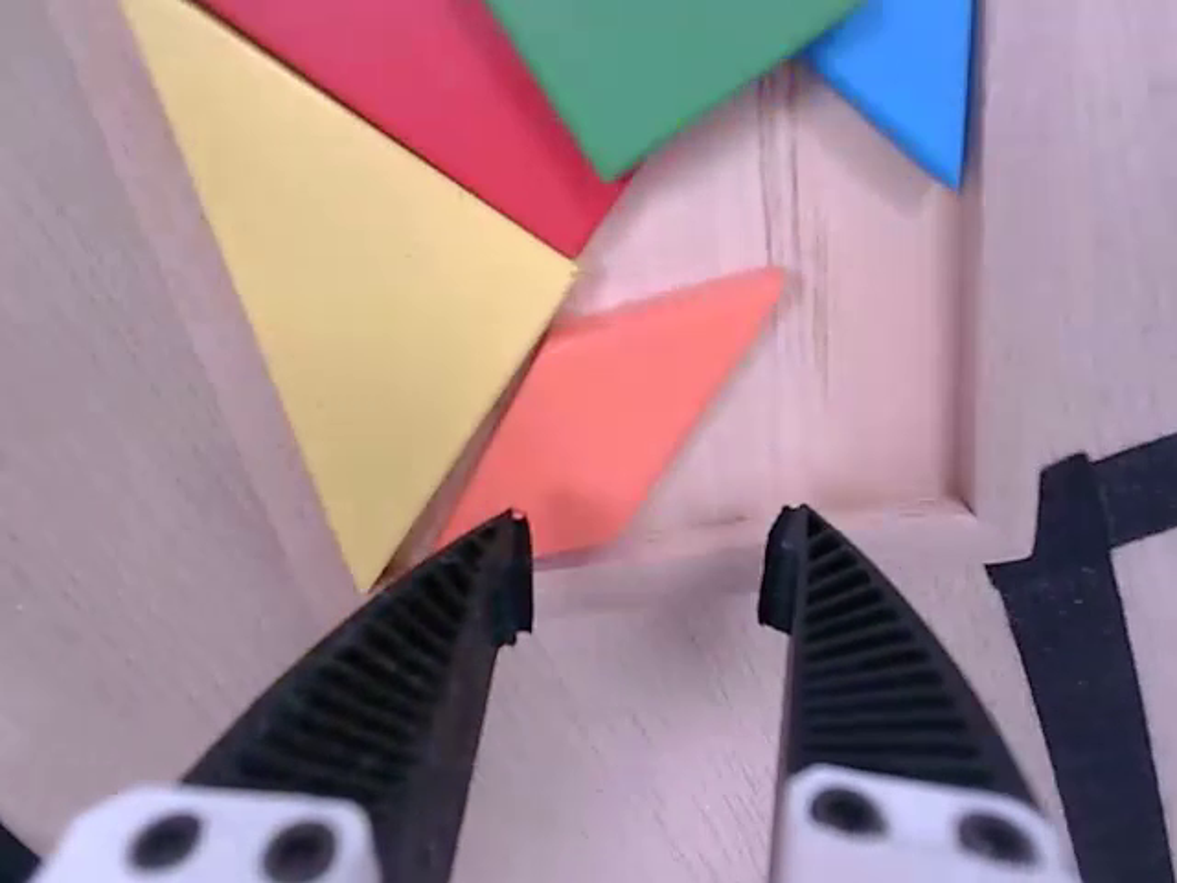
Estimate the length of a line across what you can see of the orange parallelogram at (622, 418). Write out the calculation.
Actual size ~ 2.7 cm
Edge pixels: (538, 359), (676, 456)
Size in pixels = sqrt((676 - 538)**2 + (456 - 359)**2) = 169 px
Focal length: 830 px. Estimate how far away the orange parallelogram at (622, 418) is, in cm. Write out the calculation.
Distance from the camera = focal length * actual size / size in pixels = 830 * 2.7 / 169 = 13.3 cm
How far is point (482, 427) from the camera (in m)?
0.131
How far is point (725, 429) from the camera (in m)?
0.133
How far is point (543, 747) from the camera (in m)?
0.167
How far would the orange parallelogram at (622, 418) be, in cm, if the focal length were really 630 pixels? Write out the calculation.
Distance from the camera = focal length * actual size / size in pixels = 630 * 2.7 / 169 = 10.1 cm
